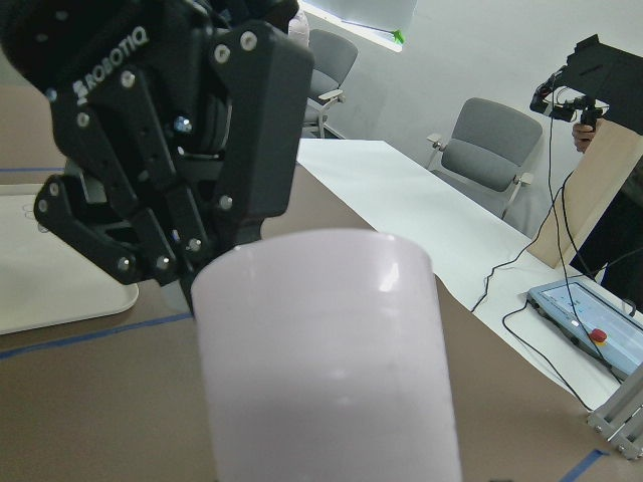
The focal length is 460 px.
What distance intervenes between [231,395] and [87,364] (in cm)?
44.2

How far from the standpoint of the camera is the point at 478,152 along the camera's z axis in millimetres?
2614

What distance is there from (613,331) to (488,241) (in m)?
0.390

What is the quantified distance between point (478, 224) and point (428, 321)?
1330mm

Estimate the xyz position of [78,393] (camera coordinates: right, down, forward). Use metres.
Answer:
(-0.244, 0.154, 0.465)

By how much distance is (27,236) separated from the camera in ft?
2.082

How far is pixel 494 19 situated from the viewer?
2.681 m

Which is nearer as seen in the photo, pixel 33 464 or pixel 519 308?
pixel 33 464

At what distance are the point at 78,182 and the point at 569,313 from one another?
1.074 metres

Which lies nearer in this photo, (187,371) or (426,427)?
(426,427)

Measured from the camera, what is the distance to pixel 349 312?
4.75 inches

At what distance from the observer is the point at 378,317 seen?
0.123m

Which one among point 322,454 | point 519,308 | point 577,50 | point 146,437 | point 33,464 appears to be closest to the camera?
point 322,454

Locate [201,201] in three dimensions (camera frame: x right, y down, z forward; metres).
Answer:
(-0.045, -0.014, 0.173)

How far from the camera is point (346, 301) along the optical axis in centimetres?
12.1

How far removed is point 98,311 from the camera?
557 mm

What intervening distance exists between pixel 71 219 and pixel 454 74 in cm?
305.8

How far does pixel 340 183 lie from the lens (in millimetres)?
1360

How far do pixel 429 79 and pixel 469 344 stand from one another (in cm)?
268.8

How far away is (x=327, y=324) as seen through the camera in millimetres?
119

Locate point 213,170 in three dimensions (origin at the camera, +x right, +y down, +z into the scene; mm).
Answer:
(-41, -26, 176)

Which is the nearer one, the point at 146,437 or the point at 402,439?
the point at 402,439

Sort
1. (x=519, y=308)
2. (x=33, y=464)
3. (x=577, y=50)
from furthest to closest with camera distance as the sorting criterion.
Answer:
1. (x=577, y=50)
2. (x=519, y=308)
3. (x=33, y=464)
